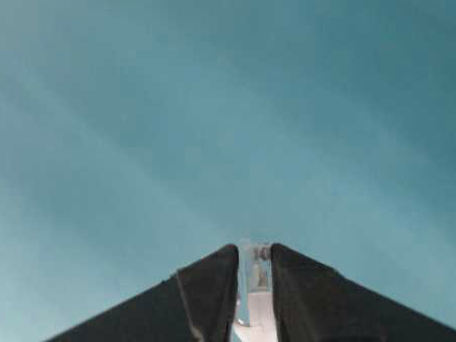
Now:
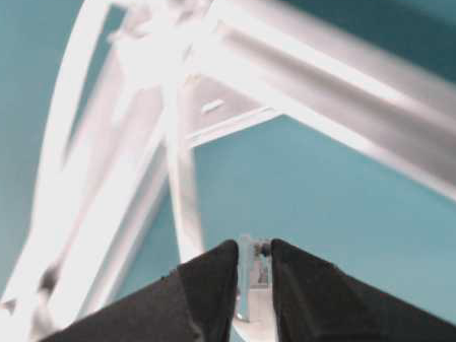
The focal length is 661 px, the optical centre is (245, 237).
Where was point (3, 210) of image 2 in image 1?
out of view
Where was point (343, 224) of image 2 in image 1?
out of view
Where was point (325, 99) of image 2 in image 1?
out of view
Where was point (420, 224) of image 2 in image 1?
out of view
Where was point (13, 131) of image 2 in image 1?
out of view
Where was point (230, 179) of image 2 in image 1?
out of view
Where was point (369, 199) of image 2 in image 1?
out of view
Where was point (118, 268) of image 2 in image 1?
out of view
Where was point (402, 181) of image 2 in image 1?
out of view
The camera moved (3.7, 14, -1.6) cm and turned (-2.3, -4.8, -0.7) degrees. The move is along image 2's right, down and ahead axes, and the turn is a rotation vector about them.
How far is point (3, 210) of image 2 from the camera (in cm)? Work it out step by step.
Match in image 1: out of view, so can't triangulate
Depth ≈ 28.8 cm
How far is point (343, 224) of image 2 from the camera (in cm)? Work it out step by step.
Match in image 1: out of view, so can't triangulate
Depth ≈ 24.2 cm
